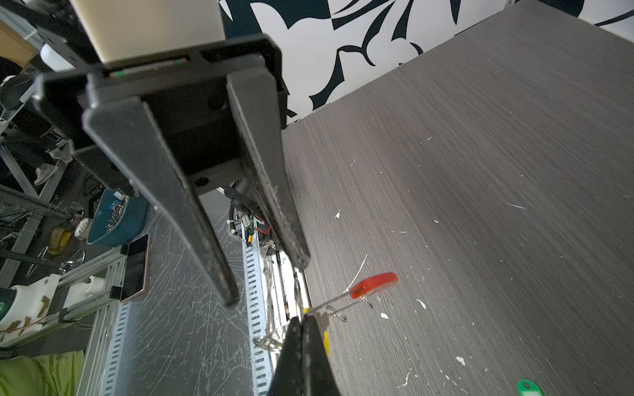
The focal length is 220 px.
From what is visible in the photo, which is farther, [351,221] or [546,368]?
[351,221]

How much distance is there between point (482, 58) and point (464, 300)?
0.513 metres

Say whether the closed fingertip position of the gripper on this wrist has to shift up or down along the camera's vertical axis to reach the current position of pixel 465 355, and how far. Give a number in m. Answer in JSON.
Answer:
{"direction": "down", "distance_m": 0.148}

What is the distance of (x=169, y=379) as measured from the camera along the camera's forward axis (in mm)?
434

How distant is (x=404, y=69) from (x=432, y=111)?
0.546 feet

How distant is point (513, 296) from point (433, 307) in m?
0.105

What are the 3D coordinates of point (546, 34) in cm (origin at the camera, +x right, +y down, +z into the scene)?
(52.7, -33.5, 48.0)

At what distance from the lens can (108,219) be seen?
2.355 ft

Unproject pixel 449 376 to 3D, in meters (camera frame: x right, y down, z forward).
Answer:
(0.200, 0.222, 0.299)

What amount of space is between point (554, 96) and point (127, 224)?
3.361ft

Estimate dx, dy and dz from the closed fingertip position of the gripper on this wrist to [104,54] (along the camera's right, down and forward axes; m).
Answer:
(-0.086, -0.111, 0.004)

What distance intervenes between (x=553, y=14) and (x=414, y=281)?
0.651m

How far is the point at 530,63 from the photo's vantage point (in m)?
0.463

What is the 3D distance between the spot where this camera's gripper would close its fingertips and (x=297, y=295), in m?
0.335

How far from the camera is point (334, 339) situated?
0.366m

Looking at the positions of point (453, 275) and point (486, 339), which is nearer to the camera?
point (486, 339)

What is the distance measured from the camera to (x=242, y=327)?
0.427 metres

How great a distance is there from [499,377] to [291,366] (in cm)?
37.2

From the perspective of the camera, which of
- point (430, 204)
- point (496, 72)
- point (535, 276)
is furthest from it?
point (496, 72)

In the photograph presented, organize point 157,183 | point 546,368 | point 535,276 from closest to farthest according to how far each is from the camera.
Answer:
point 157,183 → point 546,368 → point 535,276

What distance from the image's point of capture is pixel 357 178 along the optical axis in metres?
0.489

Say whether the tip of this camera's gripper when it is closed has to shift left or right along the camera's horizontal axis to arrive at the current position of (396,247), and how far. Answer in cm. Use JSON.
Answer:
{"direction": "right", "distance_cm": 16.9}

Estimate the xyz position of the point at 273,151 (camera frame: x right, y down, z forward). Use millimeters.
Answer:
(-13, -19, 95)

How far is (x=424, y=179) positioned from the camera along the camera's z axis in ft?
1.421

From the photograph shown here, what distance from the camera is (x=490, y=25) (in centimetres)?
54.7

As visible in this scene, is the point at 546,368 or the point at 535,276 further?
the point at 535,276

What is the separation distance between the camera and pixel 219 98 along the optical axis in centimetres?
10.6
